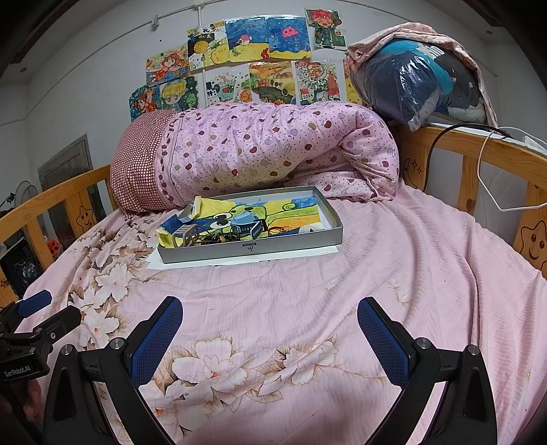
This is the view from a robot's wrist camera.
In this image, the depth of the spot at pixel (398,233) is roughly 13.2 in.
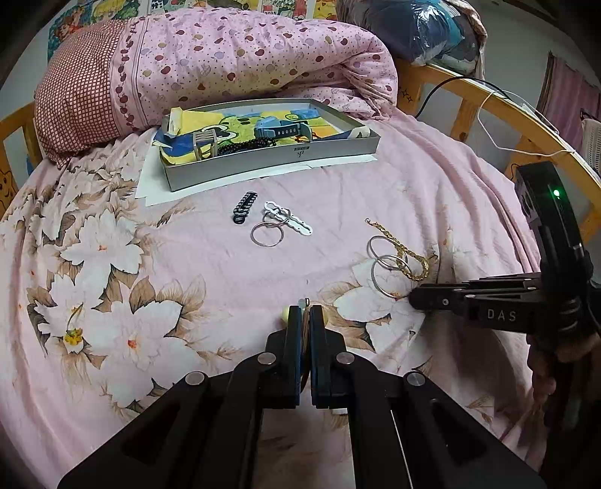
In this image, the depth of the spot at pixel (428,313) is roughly 6.8 in.
